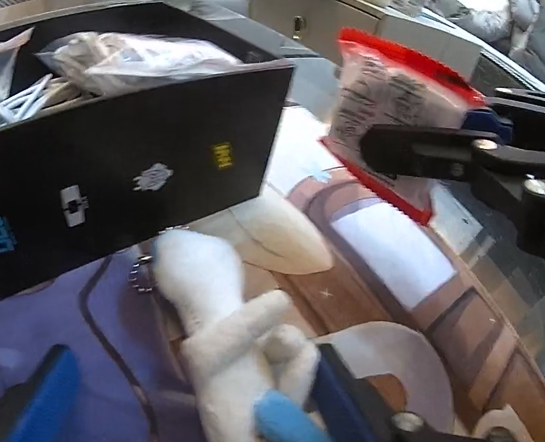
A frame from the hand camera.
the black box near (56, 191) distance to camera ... 10cm.
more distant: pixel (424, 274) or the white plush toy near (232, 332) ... Pixel (424, 274).
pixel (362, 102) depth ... 13cm.
